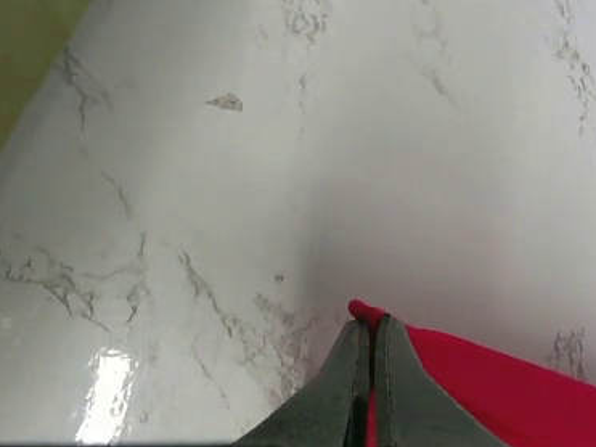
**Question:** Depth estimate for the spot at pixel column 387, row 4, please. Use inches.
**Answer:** 9.1 in

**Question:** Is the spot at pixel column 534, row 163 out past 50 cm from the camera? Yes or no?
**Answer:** No

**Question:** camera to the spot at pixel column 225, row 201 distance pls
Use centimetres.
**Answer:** 21.8 cm

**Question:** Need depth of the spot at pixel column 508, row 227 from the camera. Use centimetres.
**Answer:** 22.5 cm

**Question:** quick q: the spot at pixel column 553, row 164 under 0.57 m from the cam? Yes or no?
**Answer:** Yes

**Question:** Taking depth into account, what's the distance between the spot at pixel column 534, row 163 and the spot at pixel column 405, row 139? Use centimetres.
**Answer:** 5.0 cm

